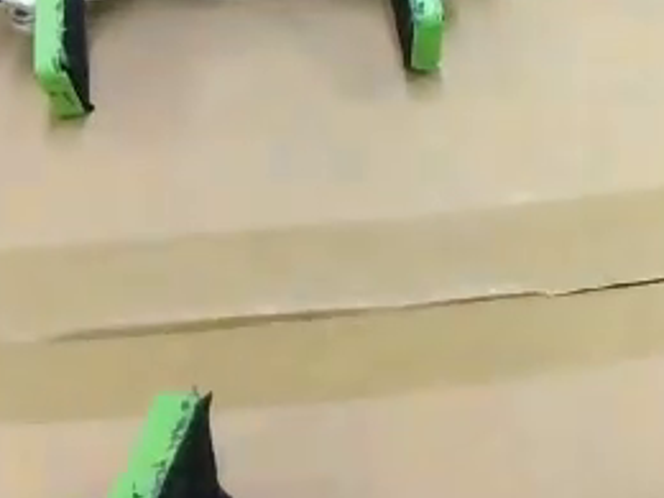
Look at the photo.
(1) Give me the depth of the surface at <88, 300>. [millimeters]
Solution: 189 mm
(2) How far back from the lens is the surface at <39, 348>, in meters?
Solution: 0.18 m
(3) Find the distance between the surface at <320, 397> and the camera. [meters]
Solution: 0.17 m
